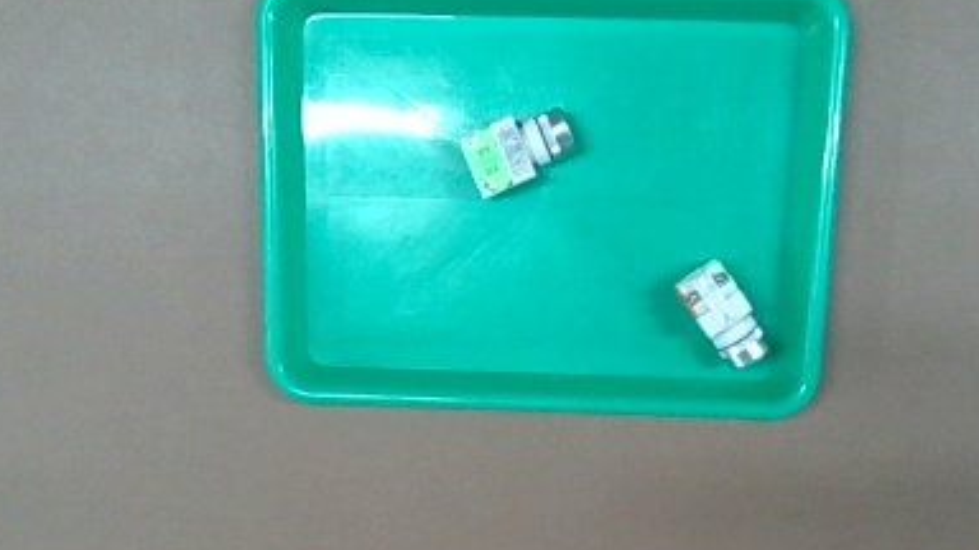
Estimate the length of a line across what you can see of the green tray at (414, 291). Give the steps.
Physical size: about 33.5 cm
Edges: (262, 187), (831, 199)
Apparent size = sqrt((831 - 262)^2 + (199 - 187)^2) = 569 px
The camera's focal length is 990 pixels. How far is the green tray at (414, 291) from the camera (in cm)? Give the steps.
Depth = focal length * physical size / apparent size = 990 * 33.5 / 569 = 58.3 cm
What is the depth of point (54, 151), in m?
0.61
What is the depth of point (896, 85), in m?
0.58
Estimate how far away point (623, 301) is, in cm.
61.4
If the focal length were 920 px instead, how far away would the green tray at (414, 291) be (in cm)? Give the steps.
Depth = focal length * physical size / apparent size = 920 * 33.5 / 569 = 54.2 cm
